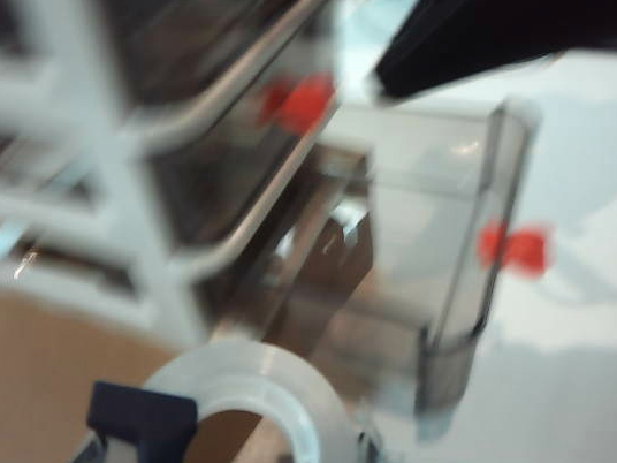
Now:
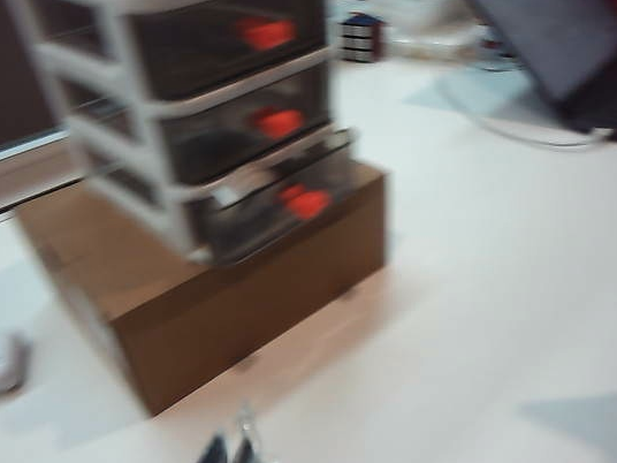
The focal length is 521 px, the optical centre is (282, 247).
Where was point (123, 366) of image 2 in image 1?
out of view
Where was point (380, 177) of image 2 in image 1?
[362, 159]
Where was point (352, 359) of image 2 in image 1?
[384, 409]
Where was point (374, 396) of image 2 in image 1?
[431, 457]
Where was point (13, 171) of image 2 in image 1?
out of view
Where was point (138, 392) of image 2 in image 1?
out of view
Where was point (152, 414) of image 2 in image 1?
out of view
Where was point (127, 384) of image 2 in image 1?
out of view
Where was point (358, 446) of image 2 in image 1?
out of view
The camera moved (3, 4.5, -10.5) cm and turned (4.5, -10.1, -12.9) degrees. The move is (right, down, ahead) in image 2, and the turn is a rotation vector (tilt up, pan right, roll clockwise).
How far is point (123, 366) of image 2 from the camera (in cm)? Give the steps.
Match in image 1: out of view, so can't triangulate
Depth ≈ 31.8 cm
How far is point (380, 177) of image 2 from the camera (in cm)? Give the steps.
Match in image 1: (362, 159)
Lens distortion: small
Without the rotation = (362, 159) rotated by (-4.5, 10.1, 12.9) degrees = (472, 229)
Disparity in x = 472 − 380 = 92 px
Pixels from centre = 472 − 282 = 190 px
Depth = (focal length × move right − pixels from centre × move ahead) ÷ disparity = (521 × 3 − 190 × (-10.5)) ÷ 92 = (1563 − (-1995)) ÷ 92 = 3558 ÷ 92 = 38.7 cm
